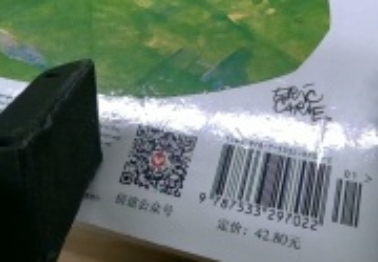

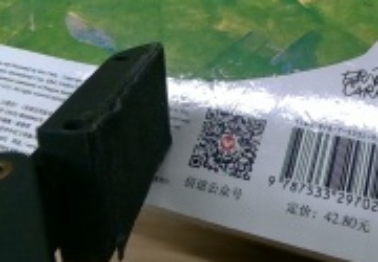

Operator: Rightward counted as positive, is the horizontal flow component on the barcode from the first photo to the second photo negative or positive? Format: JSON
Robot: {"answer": "positive"}
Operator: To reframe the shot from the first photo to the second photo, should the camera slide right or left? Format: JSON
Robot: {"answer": "left"}
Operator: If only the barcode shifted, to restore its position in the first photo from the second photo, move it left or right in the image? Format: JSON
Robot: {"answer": "left"}
